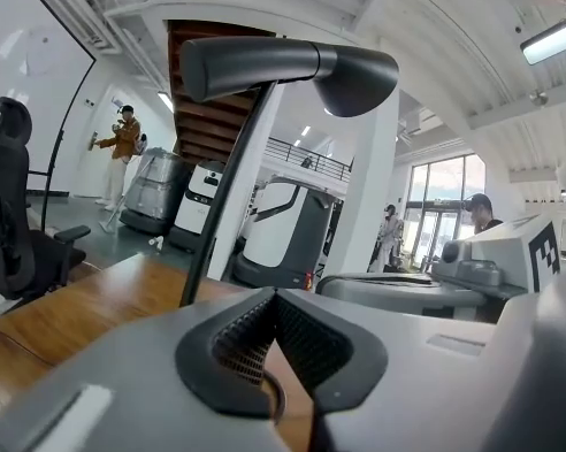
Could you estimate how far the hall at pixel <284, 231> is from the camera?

I'd say 1.52 metres.

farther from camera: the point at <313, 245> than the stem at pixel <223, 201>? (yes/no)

Yes.

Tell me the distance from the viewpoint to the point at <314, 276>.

The camera is 1.59 metres from the point at <314, 276>.

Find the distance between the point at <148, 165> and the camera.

The depth is 1.73 metres.

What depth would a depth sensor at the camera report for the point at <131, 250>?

Around 1.34 metres.

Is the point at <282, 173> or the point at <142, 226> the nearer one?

The point at <142, 226> is closer to the camera.

